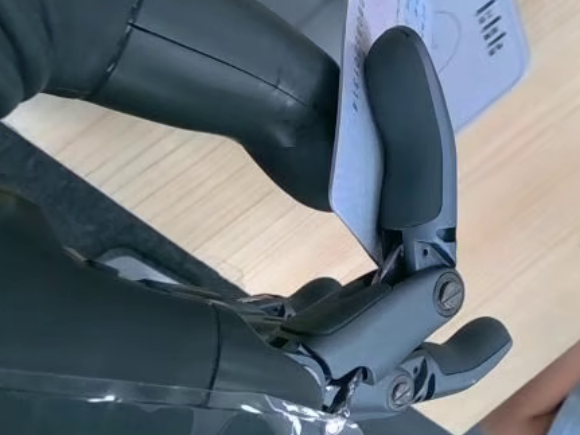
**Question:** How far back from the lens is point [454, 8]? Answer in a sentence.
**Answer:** It's 17.8 cm away.

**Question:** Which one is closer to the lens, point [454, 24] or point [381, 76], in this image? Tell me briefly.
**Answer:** Looks like point [381, 76].

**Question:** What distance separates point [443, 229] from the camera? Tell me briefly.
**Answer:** Roughly 12.4 cm.

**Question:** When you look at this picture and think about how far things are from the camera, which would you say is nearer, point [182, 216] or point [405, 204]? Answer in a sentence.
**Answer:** Point [405, 204] is the nearer one.

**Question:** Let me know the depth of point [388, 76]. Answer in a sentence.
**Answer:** It's about 12.3 cm away.

